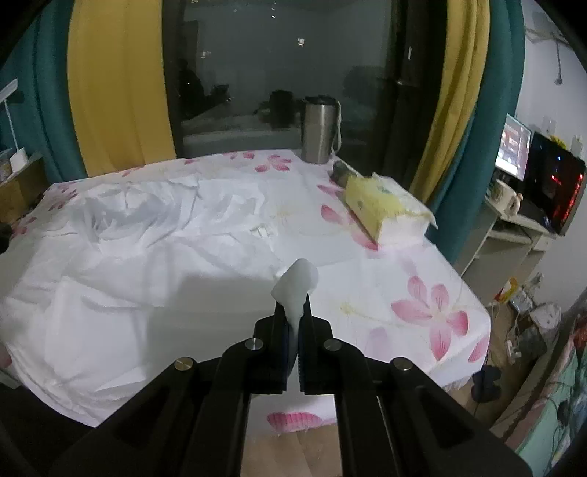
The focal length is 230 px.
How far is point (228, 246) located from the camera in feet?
0.88

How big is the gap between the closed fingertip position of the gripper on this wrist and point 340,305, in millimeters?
99

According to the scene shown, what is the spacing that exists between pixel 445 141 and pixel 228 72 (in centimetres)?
75.1

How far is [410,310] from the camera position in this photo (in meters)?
0.21

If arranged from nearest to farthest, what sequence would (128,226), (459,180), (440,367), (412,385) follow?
(412,385) → (440,367) → (128,226) → (459,180)

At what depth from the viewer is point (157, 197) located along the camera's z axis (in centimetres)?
31.8

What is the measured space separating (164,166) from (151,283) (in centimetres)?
41.5

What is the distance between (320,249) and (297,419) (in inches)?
7.56

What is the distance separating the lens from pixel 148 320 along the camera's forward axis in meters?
0.18

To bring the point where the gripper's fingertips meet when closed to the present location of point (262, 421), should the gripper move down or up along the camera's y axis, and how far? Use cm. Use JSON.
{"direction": "down", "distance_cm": 9.2}

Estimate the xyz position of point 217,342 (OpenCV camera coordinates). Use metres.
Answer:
(-0.064, 0.086, 0.173)

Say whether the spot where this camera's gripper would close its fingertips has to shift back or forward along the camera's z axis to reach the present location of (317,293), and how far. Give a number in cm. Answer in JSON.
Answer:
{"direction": "forward", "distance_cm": 9.3}

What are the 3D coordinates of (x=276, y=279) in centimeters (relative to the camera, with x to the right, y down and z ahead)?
(-1.7, 3.8, 23.2)

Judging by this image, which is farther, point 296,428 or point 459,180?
point 459,180

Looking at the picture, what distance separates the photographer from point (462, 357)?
0.16 m

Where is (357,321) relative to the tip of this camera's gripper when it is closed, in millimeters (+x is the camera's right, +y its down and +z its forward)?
(60, 38, 70)

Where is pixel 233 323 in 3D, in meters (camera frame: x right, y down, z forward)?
(-0.053, 0.072, 0.190)

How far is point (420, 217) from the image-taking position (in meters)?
0.27

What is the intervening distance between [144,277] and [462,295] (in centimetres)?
38.2

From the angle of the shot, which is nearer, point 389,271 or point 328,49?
point 389,271

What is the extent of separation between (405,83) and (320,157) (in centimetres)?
49.8

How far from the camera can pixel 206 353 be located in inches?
6.48

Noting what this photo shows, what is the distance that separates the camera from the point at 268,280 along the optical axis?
0.760ft

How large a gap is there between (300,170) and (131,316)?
415 millimetres

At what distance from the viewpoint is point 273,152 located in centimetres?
56.3

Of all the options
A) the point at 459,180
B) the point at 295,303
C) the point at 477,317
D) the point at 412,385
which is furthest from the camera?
the point at 459,180

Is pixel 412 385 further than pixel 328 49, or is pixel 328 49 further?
pixel 328 49
